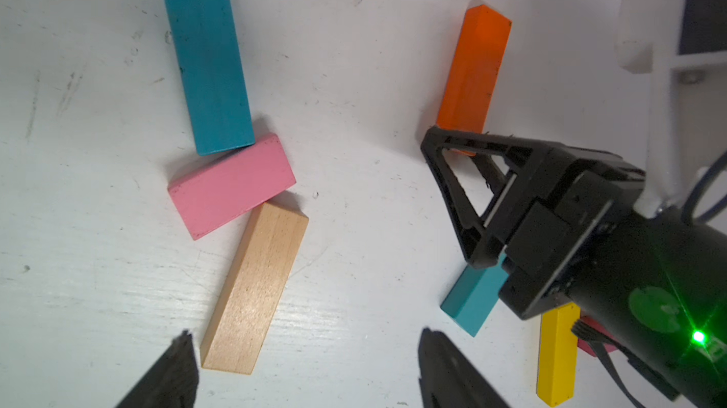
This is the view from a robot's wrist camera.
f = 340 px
For a two-finger grasp, how wide is the pink bar located at 233,184? (Unit: cm)

2.8cm

Estimate the physical length of the pink bar located at 233,184 from the picture. (Unit: cm)

5.8cm

Say the depth of the wood bar located at 254,289. (Unit: cm)

18.5cm

